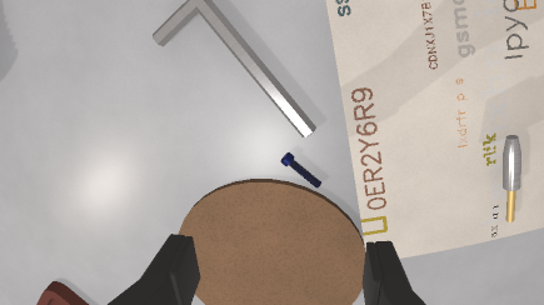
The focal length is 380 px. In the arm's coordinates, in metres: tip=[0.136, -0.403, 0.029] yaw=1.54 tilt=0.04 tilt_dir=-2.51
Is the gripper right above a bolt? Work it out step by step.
Bolt: at (299, 169)
Going straight down, the gripper lands at: (296, 169)
Offset right in the image: about 0.001 m
Offset up in the image: about 0.000 m
Image right, in the arm's axes = (cos(yaw), sin(yaw)) = (cos(1.54), sin(1.54)) = (0.031, 1.000)
Image up, in the arm's axes = (-sin(yaw), cos(yaw)) = (-1.000, 0.031)
Move = offset right * image right + offset up * image up = 0.001 * (0.031, 1.000) + 0.000 * (-1.000, 0.031) = (0.000, 0.001) m
New position = tip + move = (0.136, -0.403) + (0.000, 0.001) = (0.136, -0.402) m
Length of the move = sqrt(0.000^2 + 0.001^2) = 0.001 m
Lined up (within 0.02 m)? 0.001 < 0.02, so yes
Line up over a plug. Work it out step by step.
Plug: at (512, 173)
Going straight down, the gripper lands at: (296, 169)
Offset right in the image: about 0.091 m
Offset up in the image: about 0.012 m
Image right, in the arm's axes = (cos(yaw), sin(yaw)) = (cos(1.54), sin(1.54)) = (0.031, 1.000)
Image up, in the arm's axes = (-sin(yaw), cos(yaw)) = (-1.000, 0.031)
Move = offset right * image right + offset up * image up = 0.091 * (0.031, 1.000) + 0.012 * (-1.000, 0.031) = (-0.009, 0.091) m
New position = tip + move = (0.136, -0.403) + (-0.009, 0.091) = (0.127, -0.312) m
Length of the move = sqrt((-0.009)^2 + 0.091^2) = 0.091 m
Lined up before moving (within 0.02 m)? 0.091 >= 0.02, so no
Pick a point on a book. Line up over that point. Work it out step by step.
Book: at (493, 84)
Going straight down, the gripper lands at: (296, 169)
Offset right in the image: about 0.080 m
Offset up in the image: about 0.047 m
Image right, in the arm's axes = (cos(yaw), sin(yaw)) = (cos(1.54), sin(1.54)) = (0.031, 1.000)
Image up, in the arm's axes = (-sin(yaw), cos(yaw)) = (-1.000, 0.031)
Move = offset right * image right + offset up * image up = 0.080 * (0.031, 1.000) + 0.047 * (-1.000, 0.031) = (-0.045, 0.081) m
New position = tip + move = (0.136, -0.403) + (-0.045, 0.081) = (0.091, -0.322) m
Length of the move = sqrt((-0.045)^2 + 0.081^2) = 0.093 m
Lined up before moving (within 0.02 m)? 0.093 >= 0.02, so no
